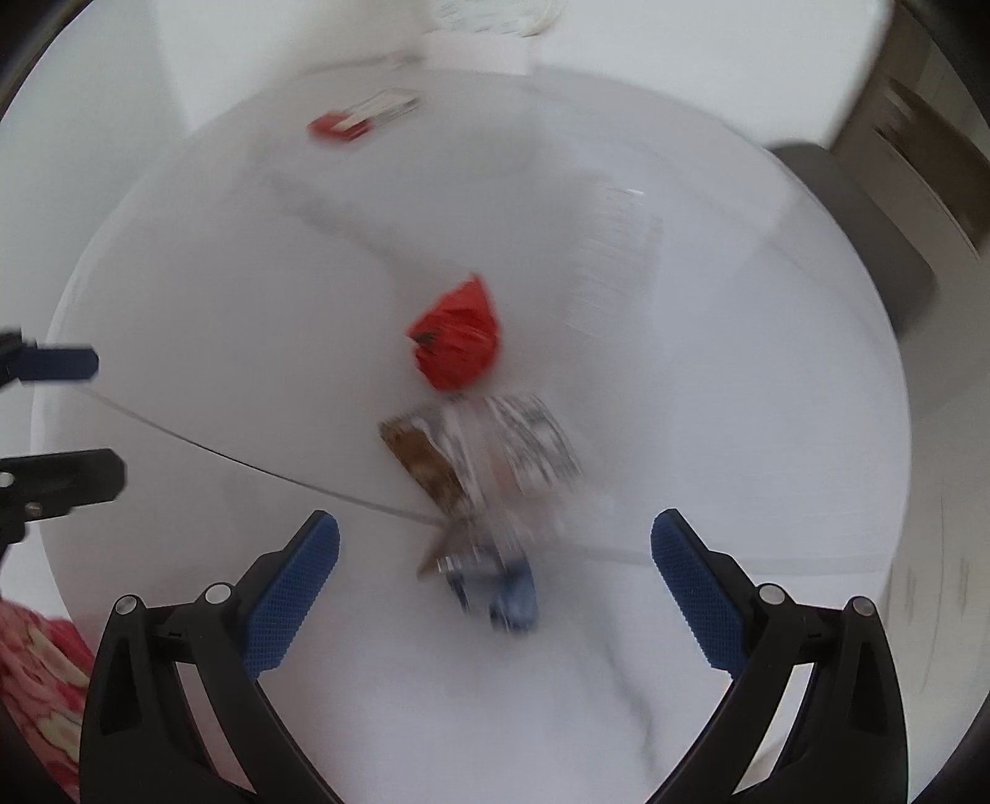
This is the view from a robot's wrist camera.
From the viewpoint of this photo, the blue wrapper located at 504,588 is 17.2cm away.
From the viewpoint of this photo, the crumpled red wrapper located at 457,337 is 20.5cm away.
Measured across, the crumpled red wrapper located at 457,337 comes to 5.4cm.
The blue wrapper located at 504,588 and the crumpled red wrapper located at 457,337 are 13.3cm apart.
